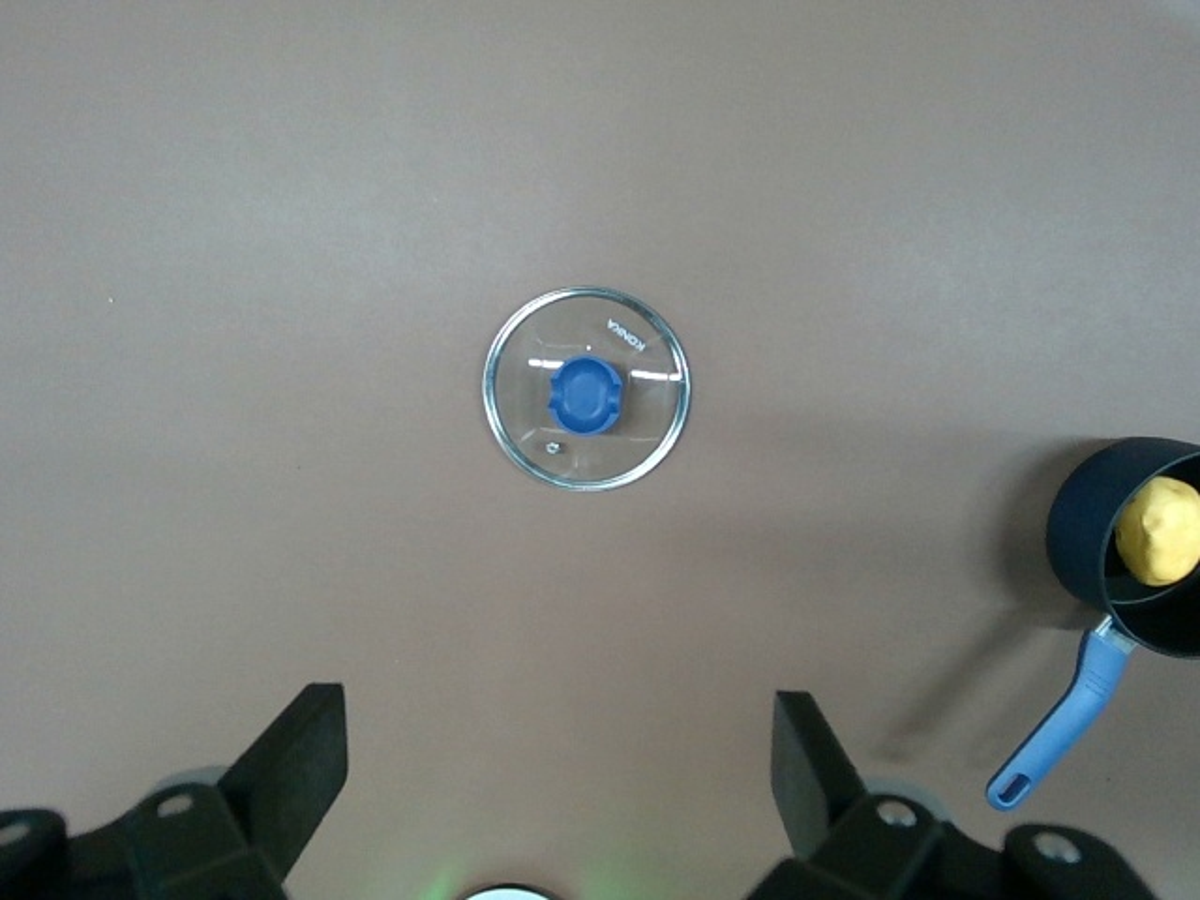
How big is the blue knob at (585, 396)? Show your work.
Real size ≈ 5.9 cm
Opposite edges: (582, 433), (589, 357)
Size in pixels = √((589 - 582)² + (433 - 357)²) = 76 px
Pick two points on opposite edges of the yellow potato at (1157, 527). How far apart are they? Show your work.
Real size ≈ 8.9 cm
Opposite edges: (1157, 477), (1157, 585)
Size in pixels = 585 - 477 = 108 px
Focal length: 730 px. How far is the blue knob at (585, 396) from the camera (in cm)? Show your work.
Depth = focal length × real size / size in pixels = 730 × 5.9 / 76 = 56.7 cm
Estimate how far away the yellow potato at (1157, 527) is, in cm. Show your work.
Depth = focal length × real size / size in pixels = 730 × 8.9 / 108 = 60.2 cm
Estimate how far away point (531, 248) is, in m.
0.596
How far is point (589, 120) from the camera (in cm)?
57.7
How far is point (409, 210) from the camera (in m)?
0.590
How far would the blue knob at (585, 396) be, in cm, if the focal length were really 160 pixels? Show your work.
Depth = focal length × real size / size in pixels = 160 × 5.9 / 76 = 12.4 cm
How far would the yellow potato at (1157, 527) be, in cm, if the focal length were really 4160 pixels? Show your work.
Depth = focal length × real size / size in pixels = 4160 × 8.9 / 108 = 342.8 cm
